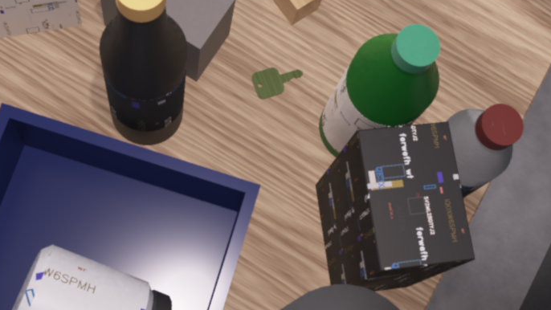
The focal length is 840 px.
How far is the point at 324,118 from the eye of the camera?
699 millimetres

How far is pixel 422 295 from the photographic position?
69.9 centimetres

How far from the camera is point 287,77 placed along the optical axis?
0.731 metres

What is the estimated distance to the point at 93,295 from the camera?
55.5 centimetres

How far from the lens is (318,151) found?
2.364 feet

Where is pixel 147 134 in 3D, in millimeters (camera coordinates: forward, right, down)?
(672, -102, -16)

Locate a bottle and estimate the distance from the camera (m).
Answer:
(383, 86), 0.581 m

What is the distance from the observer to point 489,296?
141.1 cm

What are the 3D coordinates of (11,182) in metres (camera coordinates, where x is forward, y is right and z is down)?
(0.677, -0.212, 0.022)

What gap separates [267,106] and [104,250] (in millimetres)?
185

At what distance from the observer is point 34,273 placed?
0.551 meters

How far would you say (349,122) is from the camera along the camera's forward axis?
642mm

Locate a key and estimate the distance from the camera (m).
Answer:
(272, 81), 0.728 m

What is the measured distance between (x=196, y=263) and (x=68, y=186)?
12.1cm

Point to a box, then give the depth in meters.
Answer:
(393, 208), 0.547 meters
